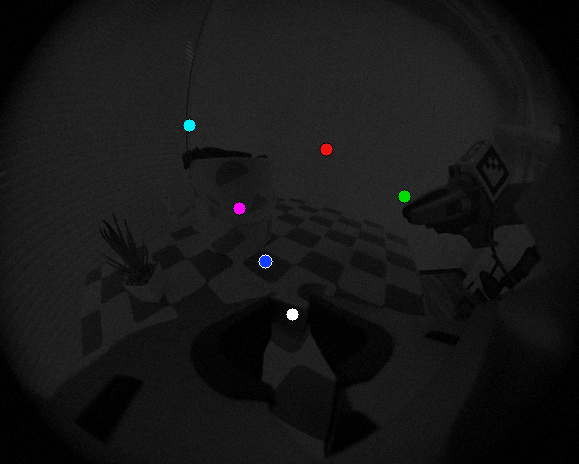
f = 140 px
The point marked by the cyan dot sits 46.7 cm from the camera.
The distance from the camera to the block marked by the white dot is 7.7 cm.
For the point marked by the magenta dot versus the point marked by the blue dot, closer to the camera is the point marked by the magenta dot.
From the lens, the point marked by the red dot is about 73.7 cm away.
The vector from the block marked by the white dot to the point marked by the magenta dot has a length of 20.2 cm.
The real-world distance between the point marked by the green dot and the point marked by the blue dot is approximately 107.4 cm.
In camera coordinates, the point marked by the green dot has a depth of 80.8 cm.
